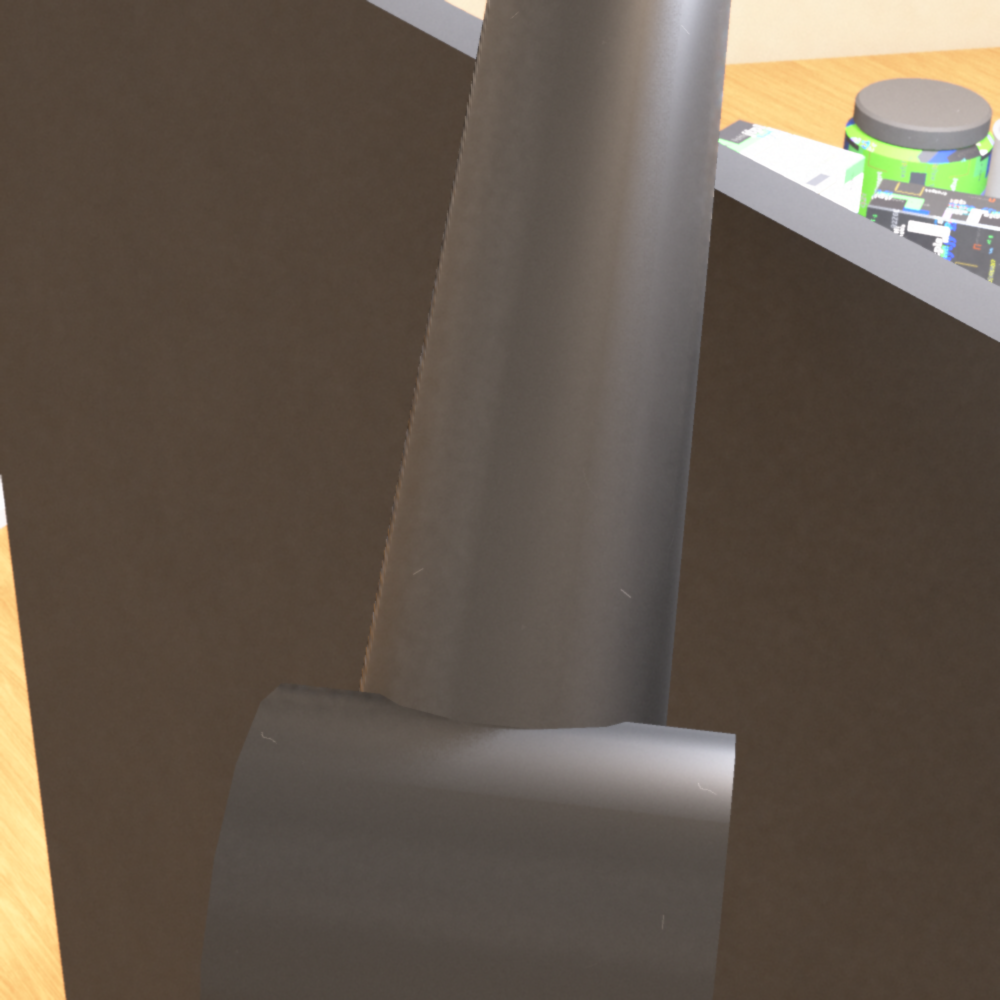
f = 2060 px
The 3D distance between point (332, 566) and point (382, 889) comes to four hundred thirty-five millimetres.
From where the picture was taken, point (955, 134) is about one thousand two hundred millimetres away.
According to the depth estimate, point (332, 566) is seven hundred fifty-nine millimetres from the camera.
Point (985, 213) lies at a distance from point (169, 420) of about four hundred thirty-seven millimetres.
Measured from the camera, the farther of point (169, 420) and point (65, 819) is point (65, 819).
